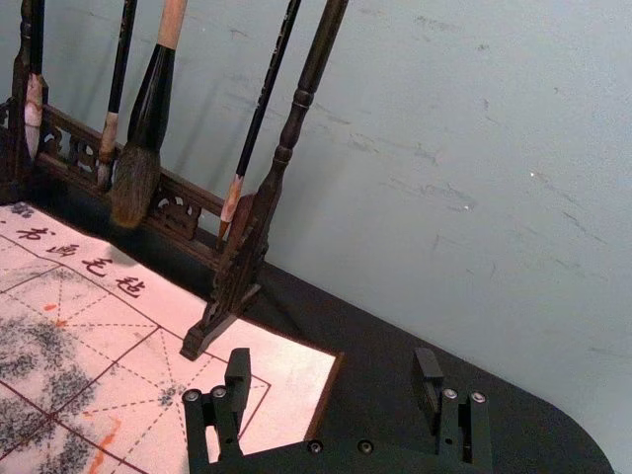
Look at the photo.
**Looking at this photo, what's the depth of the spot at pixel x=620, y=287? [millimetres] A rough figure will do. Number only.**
354

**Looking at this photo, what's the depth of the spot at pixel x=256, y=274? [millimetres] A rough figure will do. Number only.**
345

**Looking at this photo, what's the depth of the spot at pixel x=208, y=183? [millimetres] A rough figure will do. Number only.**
445

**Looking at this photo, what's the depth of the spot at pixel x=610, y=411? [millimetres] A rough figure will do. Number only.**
395

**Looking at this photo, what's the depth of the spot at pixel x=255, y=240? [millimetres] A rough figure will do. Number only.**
293

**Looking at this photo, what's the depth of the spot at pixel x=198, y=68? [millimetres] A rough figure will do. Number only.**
407

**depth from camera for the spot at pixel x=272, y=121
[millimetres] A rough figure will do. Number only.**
403

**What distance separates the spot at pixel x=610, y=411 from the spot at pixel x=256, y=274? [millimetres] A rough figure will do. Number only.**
387

